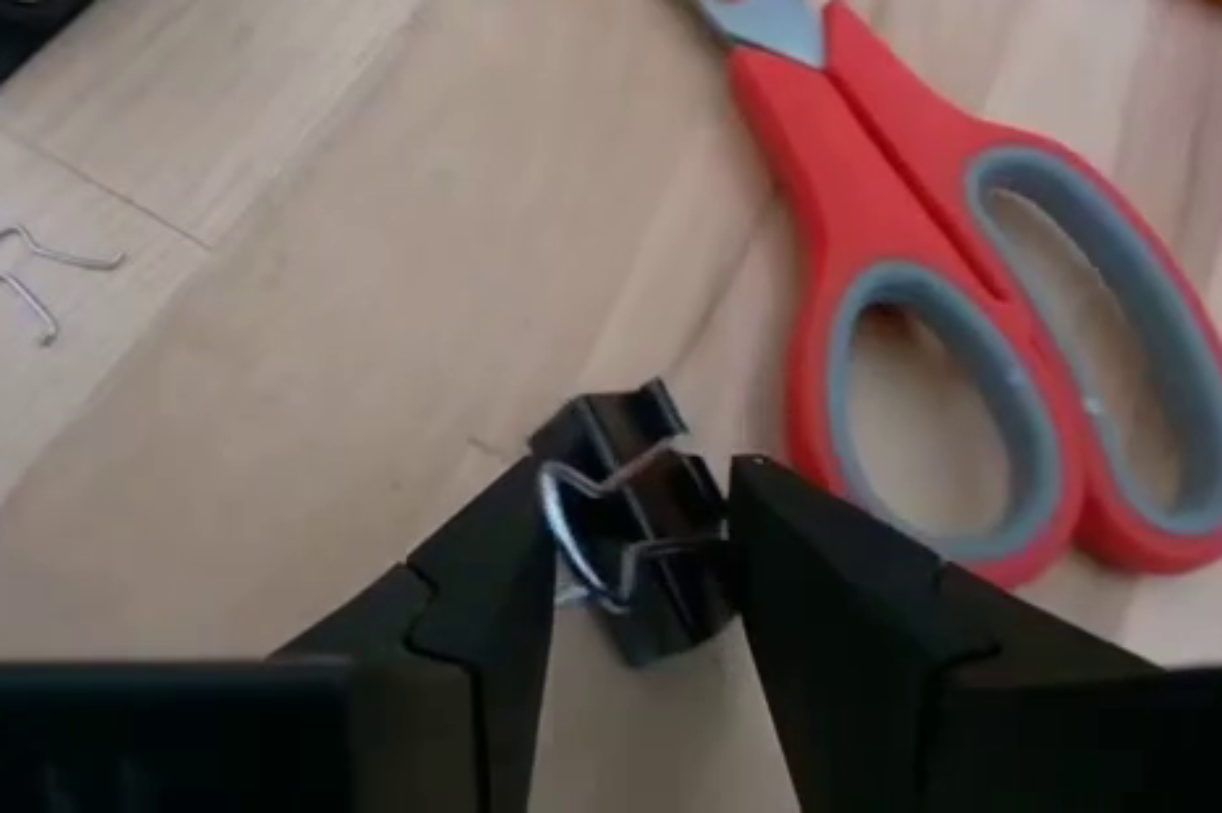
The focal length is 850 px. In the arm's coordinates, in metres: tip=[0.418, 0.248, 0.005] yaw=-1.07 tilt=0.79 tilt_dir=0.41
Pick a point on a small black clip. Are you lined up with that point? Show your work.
Small black clip: at (633, 496)
Spot straight below the gripper: (641, 484)
Offset right in the picture ≈ -0.001 m
Offset up in the picture ≈ -0.003 m
Picture right, in the arm's axes = (cos(yaw), sin(yaw)) = (cos(-1.07), sin(-1.07)) = (0.480, -0.877)
Picture up, in the arm's axes = (-sin(yaw), cos(yaw)) = (0.877, 0.480)
Move = offset right × picture right + offset up × picture up = -0.001 × (0.480, -0.877) + (-0.003) × (0.877, 0.480) = (-0.003, -0.001) m
Goal = tip + move = (0.418, 0.248) + (-0.003, -0.001) = (0.415, 0.247) m
Distance to move = √((-0.003)² + (-0.001)²) = 0.003 m
Lined up (within 0.02 m)? 0.003 < 0.02, so yes
